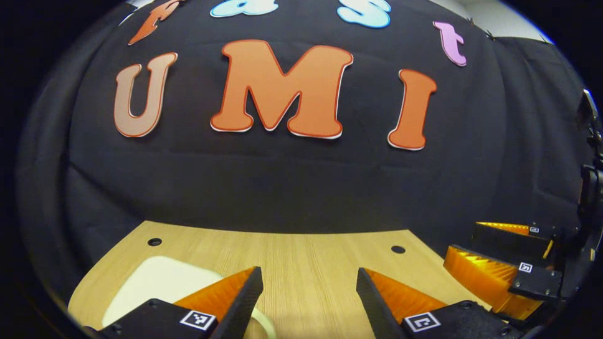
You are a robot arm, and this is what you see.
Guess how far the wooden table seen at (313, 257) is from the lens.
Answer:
56.8cm
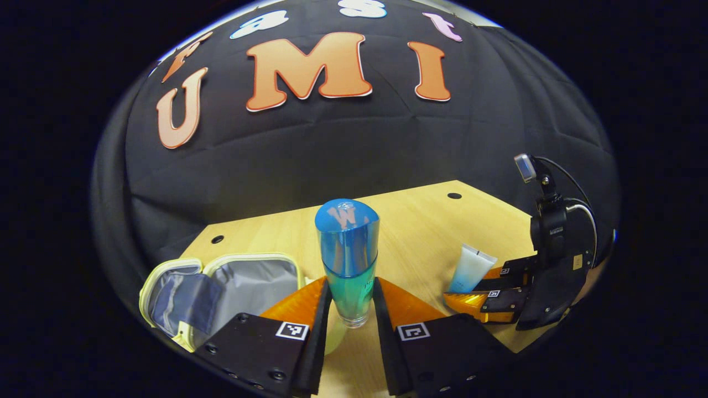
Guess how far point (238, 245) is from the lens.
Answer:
46.4cm
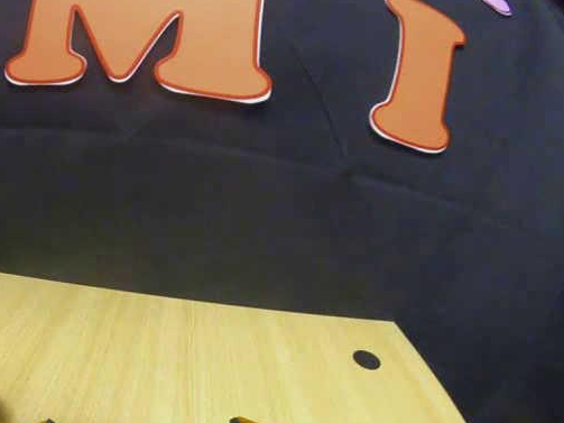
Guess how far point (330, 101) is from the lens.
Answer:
49.6cm
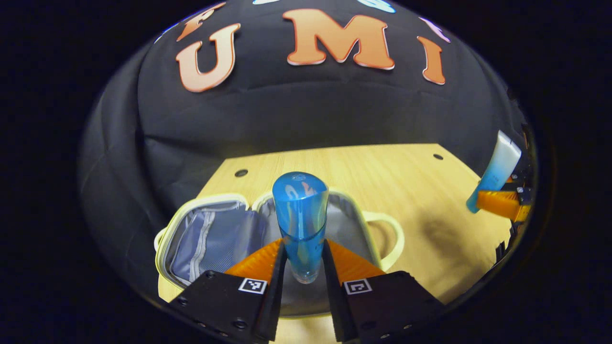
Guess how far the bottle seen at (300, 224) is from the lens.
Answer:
9.2cm
